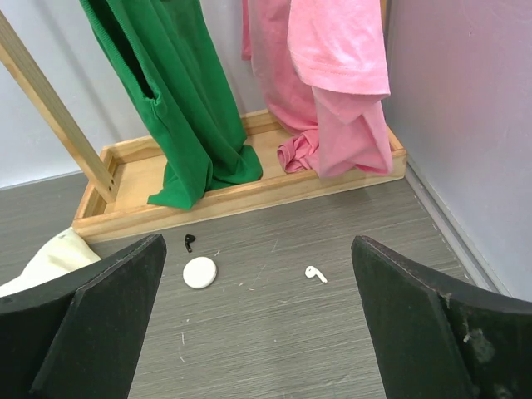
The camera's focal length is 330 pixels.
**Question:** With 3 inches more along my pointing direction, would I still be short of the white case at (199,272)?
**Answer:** Yes.

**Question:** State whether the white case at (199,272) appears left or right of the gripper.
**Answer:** Left.

